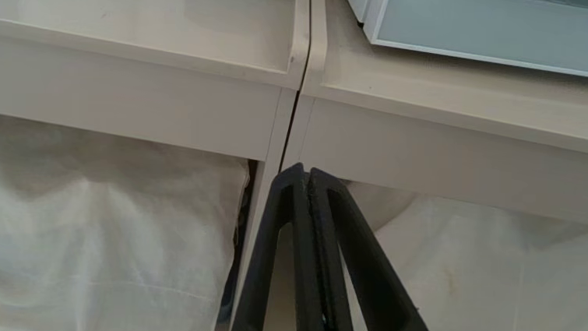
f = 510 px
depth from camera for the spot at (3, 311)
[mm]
723 mm
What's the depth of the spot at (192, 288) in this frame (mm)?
755 mm
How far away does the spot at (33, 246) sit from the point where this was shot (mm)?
712 mm
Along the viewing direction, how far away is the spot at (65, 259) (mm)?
712 mm
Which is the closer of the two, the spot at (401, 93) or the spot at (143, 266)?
the spot at (401, 93)
